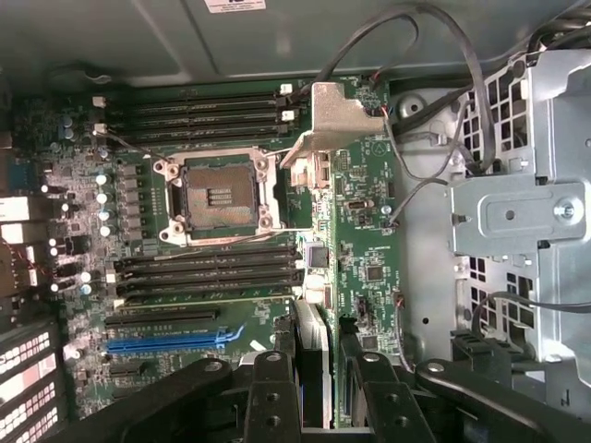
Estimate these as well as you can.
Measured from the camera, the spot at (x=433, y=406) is 94mm away.
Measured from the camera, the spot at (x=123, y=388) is 300mm away.
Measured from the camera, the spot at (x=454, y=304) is 320mm away.
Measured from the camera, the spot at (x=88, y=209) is 293mm away.
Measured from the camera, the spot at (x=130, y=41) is 223mm away.
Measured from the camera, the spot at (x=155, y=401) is 83mm away.
